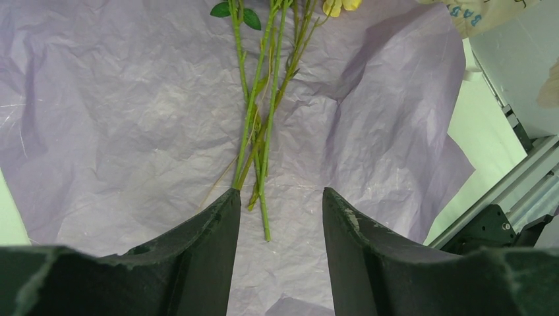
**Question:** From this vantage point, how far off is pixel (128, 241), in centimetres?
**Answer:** It's roughly 28.8 centimetres from the lens.

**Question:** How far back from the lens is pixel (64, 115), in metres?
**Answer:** Around 0.284 metres.

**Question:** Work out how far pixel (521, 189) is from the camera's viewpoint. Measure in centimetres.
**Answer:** About 46.3 centimetres.

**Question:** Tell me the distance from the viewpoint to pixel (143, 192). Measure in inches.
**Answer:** Close to 11.7 inches.

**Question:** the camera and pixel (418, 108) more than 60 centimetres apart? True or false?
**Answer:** false

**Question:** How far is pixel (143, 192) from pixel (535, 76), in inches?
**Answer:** Close to 25.2 inches.

